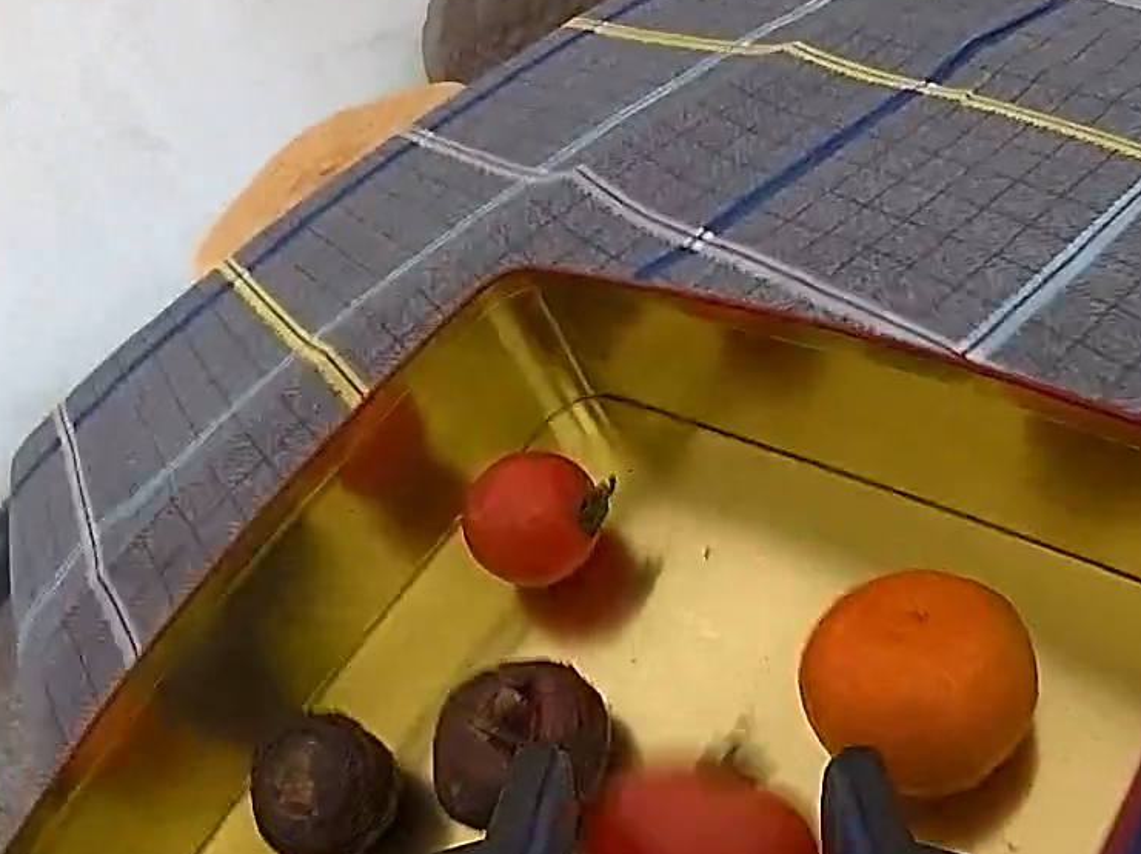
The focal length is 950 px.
Could you tell me whether the red tomato seen at (538, 510) would fit into a gap 1 cm wide?

no

Find which of the red tomato seen at (538, 510) and the dark brown fruit seen at (511, 705) lies farther from the camera.

the red tomato

